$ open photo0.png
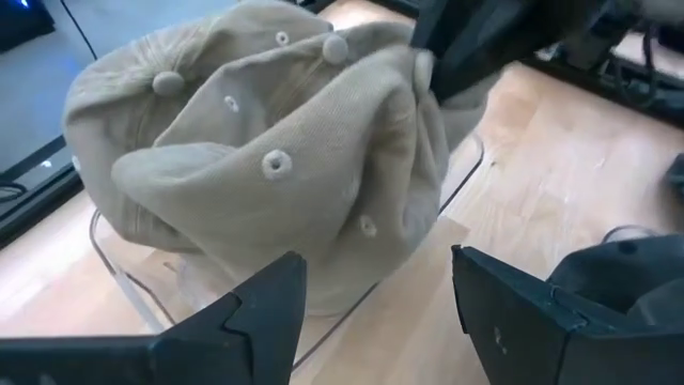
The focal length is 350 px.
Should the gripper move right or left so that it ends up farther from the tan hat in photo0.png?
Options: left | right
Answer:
right
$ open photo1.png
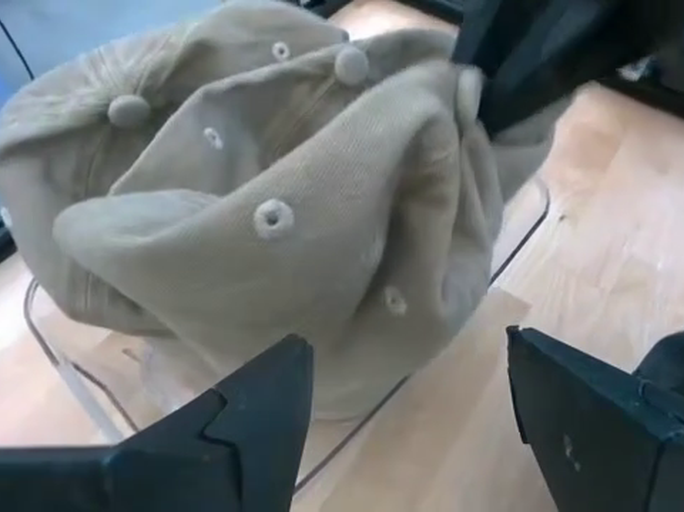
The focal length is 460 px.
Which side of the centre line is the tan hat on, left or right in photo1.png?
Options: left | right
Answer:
left
